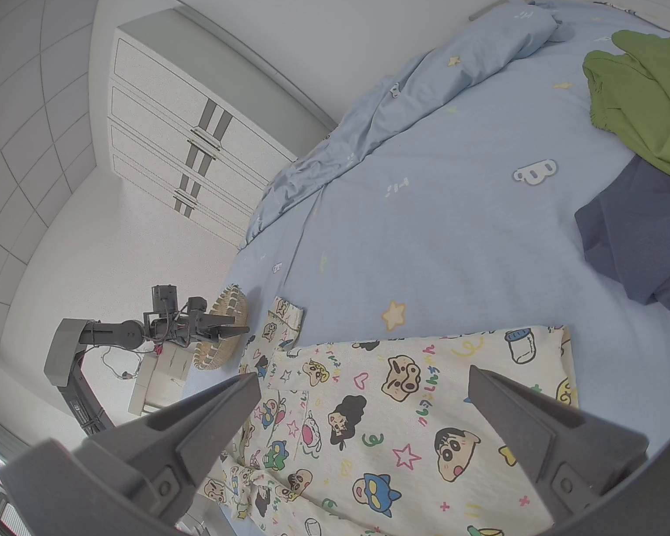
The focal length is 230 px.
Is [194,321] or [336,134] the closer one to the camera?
[194,321]

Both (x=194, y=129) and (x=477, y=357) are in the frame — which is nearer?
(x=477, y=357)

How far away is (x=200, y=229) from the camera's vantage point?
2.346 m

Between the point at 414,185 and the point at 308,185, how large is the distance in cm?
50.7

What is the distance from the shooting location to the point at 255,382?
0.093 meters

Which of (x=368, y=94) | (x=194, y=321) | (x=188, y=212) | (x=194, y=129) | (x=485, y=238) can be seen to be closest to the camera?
(x=485, y=238)

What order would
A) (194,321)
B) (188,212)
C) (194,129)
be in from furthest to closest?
1. (188,212)
2. (194,129)
3. (194,321)

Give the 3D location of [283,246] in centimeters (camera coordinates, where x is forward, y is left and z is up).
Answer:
(70.1, 16.2, 6.7)

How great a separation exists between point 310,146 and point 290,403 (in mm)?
1447

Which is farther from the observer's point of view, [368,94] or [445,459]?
[368,94]

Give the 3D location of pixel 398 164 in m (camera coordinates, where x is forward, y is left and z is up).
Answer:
(0.417, -0.123, 0.207)

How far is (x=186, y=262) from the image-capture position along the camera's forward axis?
2.853 m

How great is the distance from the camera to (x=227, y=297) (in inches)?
29.60

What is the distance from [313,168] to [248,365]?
61.7 cm

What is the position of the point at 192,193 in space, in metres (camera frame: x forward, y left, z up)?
(1.784, 1.268, 0.642)

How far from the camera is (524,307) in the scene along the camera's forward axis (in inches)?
5.84

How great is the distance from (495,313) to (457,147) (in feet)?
0.913

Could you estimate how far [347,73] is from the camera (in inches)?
46.57

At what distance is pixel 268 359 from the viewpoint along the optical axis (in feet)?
1.394

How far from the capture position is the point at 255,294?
0.680m

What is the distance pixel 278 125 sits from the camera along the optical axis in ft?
4.061

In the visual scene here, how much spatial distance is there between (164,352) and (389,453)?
333.4 cm

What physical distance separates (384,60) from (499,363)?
1.629 m
